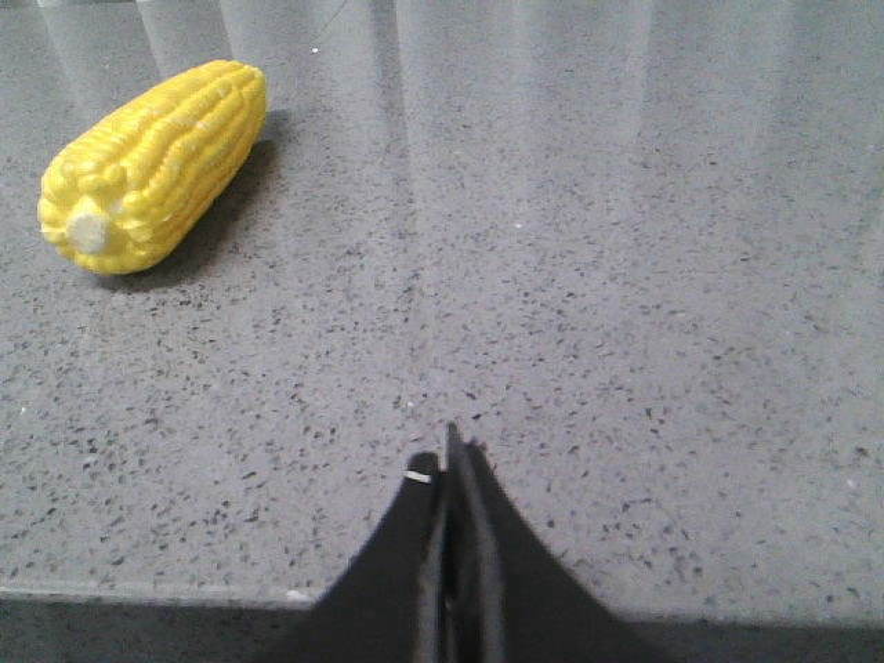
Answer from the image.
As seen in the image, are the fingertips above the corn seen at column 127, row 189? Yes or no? No.
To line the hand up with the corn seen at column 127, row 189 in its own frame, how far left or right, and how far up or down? Left: 4.3 in; up: 1.2 in.
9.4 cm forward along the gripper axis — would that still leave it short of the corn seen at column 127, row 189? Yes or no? Yes.
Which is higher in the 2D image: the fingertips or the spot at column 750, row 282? The spot at column 750, row 282.
